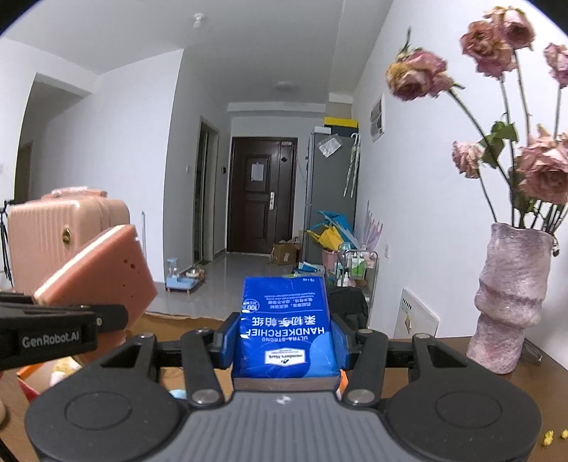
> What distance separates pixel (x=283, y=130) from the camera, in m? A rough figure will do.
4.27 metres
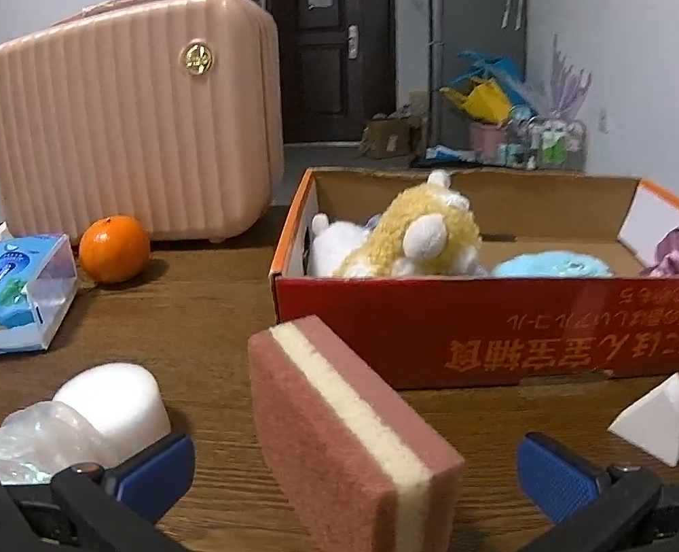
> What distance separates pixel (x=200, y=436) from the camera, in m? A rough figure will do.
0.24 metres
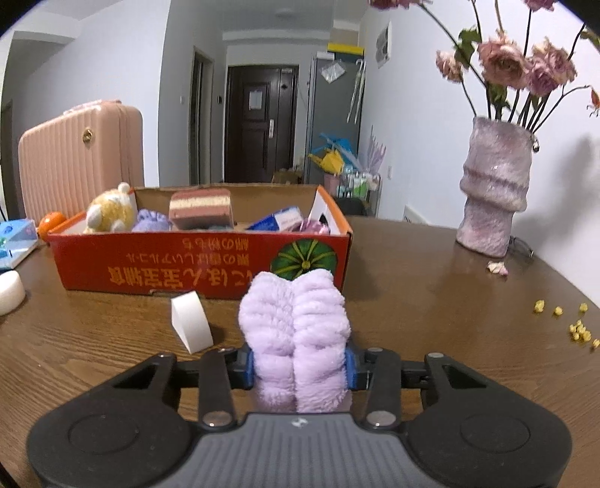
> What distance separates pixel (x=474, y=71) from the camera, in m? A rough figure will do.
0.28 metres
